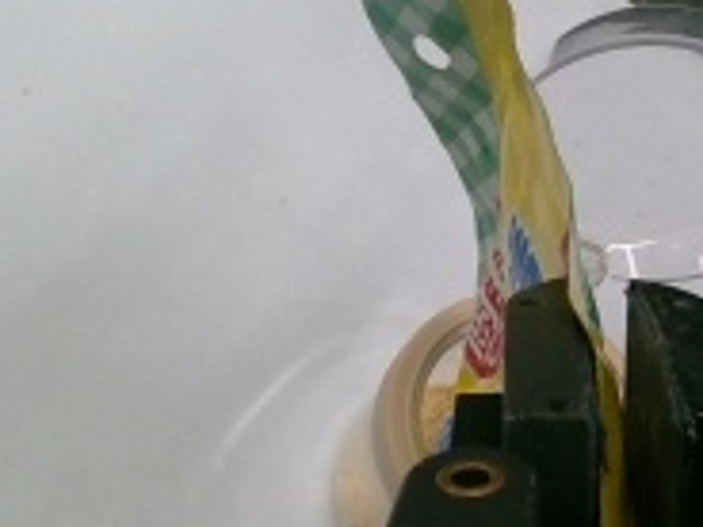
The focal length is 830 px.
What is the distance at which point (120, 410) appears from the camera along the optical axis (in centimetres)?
30.3

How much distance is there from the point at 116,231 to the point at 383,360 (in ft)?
0.358

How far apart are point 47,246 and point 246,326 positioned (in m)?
0.074

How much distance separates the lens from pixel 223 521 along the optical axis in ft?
0.957

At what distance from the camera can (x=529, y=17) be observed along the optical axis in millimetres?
417

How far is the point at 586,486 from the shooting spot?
0.250ft

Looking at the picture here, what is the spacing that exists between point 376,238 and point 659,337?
26.1 centimetres

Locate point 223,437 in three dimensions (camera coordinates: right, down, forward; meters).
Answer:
(-0.044, 0.062, 0.304)

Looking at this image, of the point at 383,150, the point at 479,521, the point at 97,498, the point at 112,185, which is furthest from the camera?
the point at 383,150

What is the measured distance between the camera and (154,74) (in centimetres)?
36.3

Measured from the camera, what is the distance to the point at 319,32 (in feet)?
1.272

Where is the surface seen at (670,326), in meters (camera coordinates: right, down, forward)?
(0.037, 0.007, 0.091)

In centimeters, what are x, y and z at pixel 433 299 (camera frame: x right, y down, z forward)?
(3.4, 1.5, 34.2)

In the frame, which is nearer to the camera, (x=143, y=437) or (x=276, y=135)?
(x=143, y=437)

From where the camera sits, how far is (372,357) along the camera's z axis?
1.072 feet

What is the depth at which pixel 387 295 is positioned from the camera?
339mm

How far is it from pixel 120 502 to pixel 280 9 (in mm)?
220

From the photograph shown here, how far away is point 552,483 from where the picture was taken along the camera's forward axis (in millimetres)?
77

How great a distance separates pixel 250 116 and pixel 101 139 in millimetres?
57

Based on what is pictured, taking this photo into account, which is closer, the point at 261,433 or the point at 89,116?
the point at 261,433

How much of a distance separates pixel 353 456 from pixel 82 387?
0.313ft

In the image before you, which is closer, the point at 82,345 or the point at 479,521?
the point at 479,521

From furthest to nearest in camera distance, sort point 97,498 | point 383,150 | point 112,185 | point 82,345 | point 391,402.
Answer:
point 383,150 > point 112,185 > point 82,345 > point 97,498 > point 391,402
